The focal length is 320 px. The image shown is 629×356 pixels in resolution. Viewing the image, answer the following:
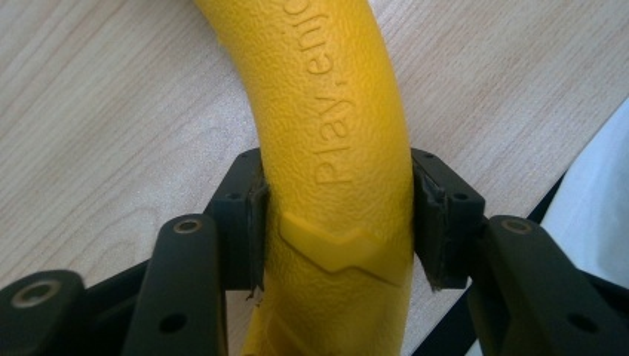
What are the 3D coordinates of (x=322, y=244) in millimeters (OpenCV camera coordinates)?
(2, 15, 73)

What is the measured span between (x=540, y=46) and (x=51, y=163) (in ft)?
0.589

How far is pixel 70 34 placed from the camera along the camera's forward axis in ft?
0.366

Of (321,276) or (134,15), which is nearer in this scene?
(321,276)

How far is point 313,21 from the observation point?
73mm

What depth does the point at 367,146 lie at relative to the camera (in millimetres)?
73

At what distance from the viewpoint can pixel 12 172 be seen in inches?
4.33

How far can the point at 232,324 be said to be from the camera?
100mm

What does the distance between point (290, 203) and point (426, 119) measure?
0.067 metres

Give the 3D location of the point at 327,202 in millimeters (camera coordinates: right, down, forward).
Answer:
(3, 5, 73)

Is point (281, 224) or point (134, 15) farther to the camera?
point (134, 15)

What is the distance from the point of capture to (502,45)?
11.7 centimetres

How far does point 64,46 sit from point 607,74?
0.195 metres

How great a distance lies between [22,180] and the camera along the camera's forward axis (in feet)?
0.361

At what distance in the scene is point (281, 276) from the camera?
7.6cm
